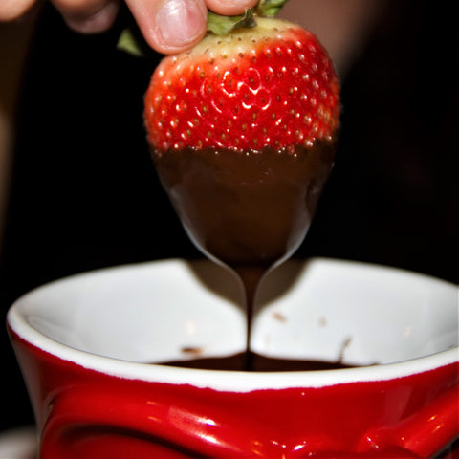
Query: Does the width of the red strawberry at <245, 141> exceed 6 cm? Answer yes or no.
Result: no
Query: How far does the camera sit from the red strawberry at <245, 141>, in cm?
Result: 20.5 cm.
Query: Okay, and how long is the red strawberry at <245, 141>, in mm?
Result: 61 mm end to end.
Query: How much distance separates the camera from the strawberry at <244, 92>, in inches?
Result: The depth is 8.0 in.
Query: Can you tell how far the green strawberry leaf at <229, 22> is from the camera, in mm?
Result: Looks like 209 mm.
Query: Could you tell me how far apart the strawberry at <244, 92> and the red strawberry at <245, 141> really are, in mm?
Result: Estimated: 10 mm.
